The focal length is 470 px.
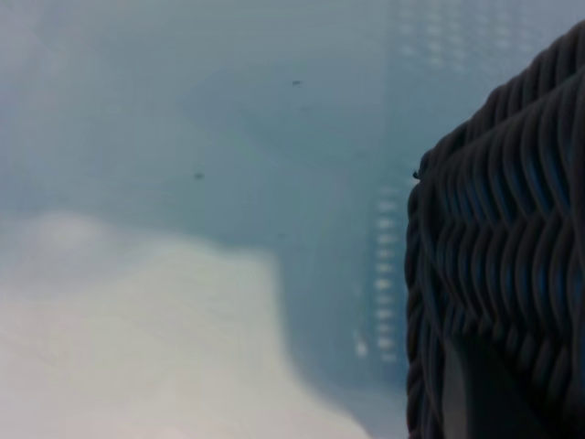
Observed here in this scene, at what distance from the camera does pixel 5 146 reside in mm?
115

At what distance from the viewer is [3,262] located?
11.8 centimetres

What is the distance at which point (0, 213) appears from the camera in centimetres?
11.7

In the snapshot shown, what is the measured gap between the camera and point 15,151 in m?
0.12

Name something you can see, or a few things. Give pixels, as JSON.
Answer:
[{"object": "weave", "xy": [513, 230]}]

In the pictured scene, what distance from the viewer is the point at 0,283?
118mm
